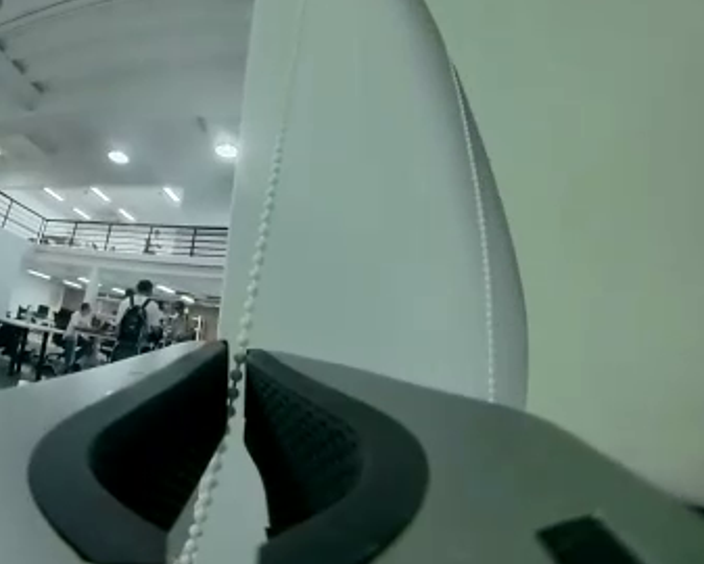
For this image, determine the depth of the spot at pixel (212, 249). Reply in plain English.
Roughly 3.31 m.
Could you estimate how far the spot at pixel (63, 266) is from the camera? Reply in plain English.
It's 2.85 m away.
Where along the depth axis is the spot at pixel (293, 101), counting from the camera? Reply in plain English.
Approximately 0.26 m.
